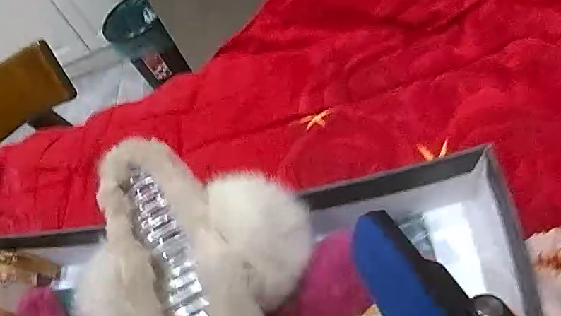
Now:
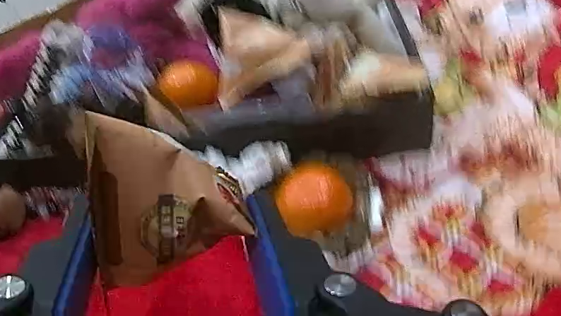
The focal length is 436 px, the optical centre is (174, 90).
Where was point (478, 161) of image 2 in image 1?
out of view
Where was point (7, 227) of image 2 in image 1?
out of view
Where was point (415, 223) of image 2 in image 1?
out of view
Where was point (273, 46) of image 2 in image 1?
out of view
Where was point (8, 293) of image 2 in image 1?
on the gripper
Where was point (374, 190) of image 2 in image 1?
out of view
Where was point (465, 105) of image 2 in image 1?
out of view
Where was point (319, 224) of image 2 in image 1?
out of view
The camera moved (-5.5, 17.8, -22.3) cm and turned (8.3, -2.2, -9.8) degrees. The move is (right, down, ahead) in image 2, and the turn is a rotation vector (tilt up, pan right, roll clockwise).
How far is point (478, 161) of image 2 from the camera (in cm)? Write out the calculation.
Same point in image 1: out of view, so can't triangulate
Depth ~ 18.1 cm
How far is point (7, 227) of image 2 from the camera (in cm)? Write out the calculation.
Same point in image 1: out of view, so can't triangulate
Depth ~ 26.8 cm
